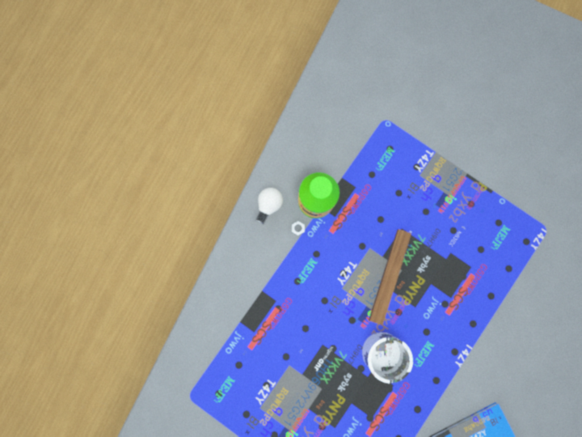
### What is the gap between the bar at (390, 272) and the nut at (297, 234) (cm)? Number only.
13.9

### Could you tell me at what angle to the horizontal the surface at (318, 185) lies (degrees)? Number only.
0

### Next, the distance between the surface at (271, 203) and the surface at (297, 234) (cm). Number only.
6.6

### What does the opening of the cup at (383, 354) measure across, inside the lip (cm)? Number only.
5.6

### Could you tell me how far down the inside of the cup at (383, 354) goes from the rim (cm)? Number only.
5.7

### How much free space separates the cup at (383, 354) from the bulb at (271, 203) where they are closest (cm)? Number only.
23.9

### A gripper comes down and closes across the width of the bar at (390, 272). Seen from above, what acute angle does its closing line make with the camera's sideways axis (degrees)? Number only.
18

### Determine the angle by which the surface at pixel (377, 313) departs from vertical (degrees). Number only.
89

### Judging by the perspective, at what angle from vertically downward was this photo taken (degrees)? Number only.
6

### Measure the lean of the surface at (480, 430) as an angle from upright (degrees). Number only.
90

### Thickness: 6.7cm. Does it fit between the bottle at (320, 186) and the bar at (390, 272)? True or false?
true

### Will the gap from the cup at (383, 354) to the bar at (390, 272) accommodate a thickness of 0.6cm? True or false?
true

